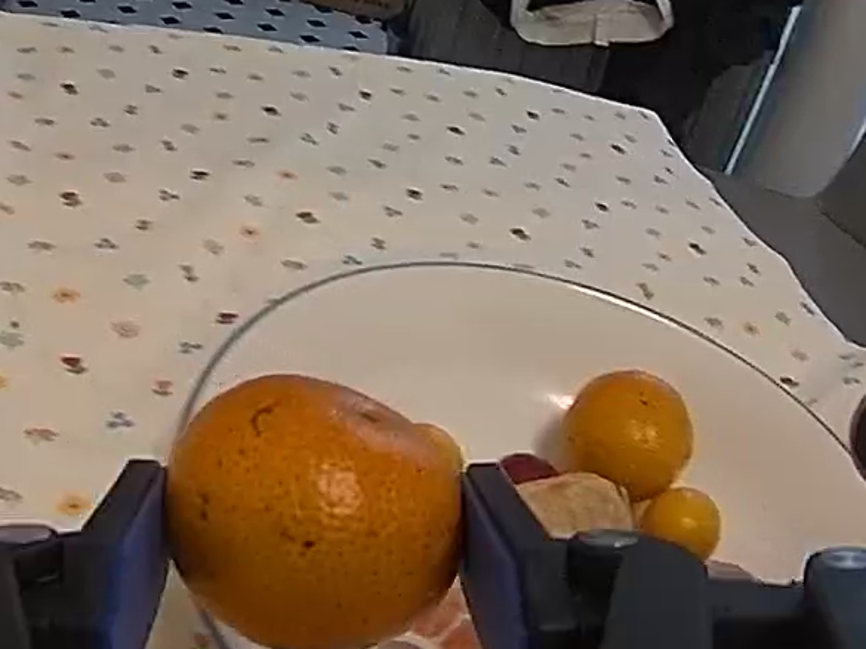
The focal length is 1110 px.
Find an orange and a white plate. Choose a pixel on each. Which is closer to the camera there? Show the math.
Orange: pixel (310, 504), depth ≈ 12.3 cm
White plate: pixel (474, 350), depth ≈ 33.3 cm
Comparison: 12.3 < 33.3
Closer to the camera: orange
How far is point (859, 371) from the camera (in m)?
0.385
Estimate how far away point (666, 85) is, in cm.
120.5
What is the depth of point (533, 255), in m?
0.431
